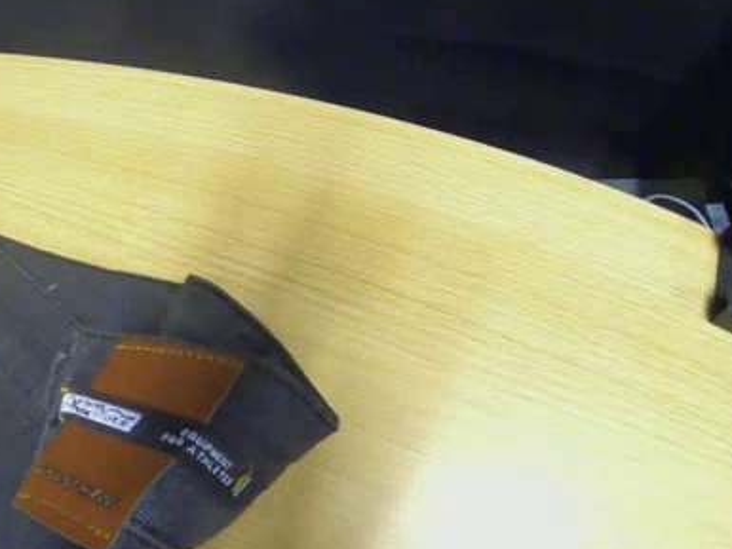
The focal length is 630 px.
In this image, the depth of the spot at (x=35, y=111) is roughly 352 millimetres.
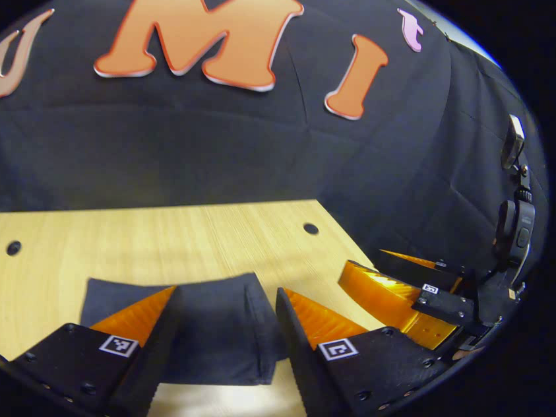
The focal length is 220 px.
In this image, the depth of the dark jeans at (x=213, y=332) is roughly 246 millimetres.
